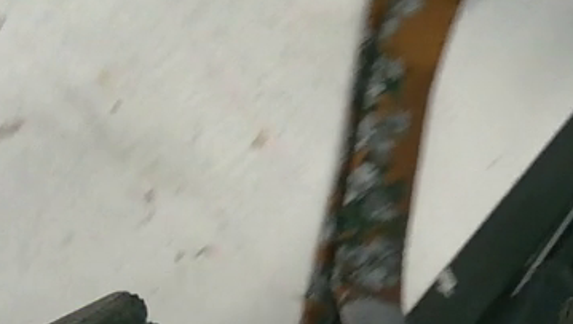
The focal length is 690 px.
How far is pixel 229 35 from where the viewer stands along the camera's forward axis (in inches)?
12.67

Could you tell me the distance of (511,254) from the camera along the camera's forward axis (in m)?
0.33

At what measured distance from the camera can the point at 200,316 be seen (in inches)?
10.23

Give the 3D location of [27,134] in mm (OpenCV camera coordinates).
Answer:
(-93, -9, 267)

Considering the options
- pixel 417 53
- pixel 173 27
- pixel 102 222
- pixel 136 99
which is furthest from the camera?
pixel 417 53

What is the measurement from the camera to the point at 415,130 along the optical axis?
12.56 inches

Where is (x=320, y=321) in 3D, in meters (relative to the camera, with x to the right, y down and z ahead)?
(0.014, 0.064, 0.272)

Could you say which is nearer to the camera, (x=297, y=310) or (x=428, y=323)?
(x=297, y=310)

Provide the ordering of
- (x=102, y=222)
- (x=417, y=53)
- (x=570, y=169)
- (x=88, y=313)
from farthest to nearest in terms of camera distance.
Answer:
(x=570, y=169) > (x=417, y=53) > (x=102, y=222) > (x=88, y=313)

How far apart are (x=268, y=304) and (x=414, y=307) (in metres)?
0.07

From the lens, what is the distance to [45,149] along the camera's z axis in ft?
0.88

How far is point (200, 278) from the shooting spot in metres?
0.27

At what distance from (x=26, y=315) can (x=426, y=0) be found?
0.23 metres

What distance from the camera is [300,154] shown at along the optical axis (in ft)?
1.01

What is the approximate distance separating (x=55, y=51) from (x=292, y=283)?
0.425 ft

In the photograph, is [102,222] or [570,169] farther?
[570,169]

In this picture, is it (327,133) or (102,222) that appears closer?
(102,222)

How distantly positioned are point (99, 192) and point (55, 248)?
27mm

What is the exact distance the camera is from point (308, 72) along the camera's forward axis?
1.085ft

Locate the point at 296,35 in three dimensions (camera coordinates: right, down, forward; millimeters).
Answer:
(6, -59, 338)

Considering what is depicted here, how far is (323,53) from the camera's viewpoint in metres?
0.34

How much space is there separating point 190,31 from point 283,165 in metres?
0.07

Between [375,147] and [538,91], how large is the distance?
140mm
